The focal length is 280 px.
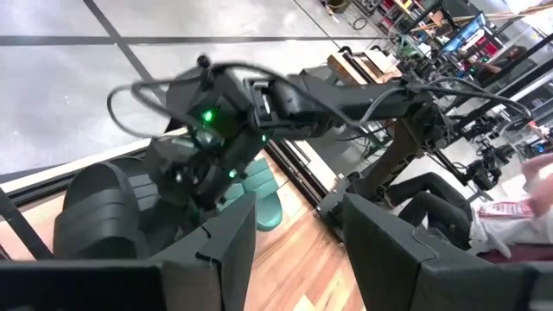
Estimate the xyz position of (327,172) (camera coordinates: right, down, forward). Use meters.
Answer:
(0.151, 0.044, 0.869)

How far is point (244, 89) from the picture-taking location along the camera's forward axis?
290mm

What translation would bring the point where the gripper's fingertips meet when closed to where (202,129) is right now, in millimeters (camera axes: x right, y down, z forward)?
(-89, -49, 181)

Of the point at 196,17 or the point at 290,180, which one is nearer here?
the point at 290,180

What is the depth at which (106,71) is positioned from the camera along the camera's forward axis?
175.0 cm

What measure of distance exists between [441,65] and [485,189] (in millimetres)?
1800

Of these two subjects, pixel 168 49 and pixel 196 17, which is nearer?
pixel 168 49

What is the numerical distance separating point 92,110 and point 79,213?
1493 millimetres

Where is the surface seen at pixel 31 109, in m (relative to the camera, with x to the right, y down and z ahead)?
(-1.204, -0.238, 1.351)

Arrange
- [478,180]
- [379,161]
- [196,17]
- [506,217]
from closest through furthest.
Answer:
1. [379,161]
2. [478,180]
3. [506,217]
4. [196,17]

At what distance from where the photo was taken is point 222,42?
278.2 cm

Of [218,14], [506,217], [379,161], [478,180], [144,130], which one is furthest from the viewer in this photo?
[218,14]

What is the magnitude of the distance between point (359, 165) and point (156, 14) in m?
2.281

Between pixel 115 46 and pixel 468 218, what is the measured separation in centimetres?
290.6

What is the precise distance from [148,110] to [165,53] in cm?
68.7

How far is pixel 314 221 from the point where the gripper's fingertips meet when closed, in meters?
0.642

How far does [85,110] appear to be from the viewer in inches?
59.60

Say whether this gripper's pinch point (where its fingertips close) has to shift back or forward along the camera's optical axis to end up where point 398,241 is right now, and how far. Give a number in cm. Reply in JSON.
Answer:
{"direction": "back", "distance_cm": 4.2}

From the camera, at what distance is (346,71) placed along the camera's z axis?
166.2cm

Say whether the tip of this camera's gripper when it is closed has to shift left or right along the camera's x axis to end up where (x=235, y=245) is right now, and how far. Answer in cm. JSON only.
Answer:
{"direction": "left", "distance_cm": 2.1}

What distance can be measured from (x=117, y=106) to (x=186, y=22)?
1386 millimetres

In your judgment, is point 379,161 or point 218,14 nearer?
point 379,161

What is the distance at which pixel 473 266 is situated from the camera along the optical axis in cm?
5.4

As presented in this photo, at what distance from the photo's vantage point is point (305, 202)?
2.461ft

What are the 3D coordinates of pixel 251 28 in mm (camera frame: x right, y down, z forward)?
(-318, -1565, 3357)

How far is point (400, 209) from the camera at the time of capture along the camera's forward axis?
2545mm

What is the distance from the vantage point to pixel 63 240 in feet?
0.999
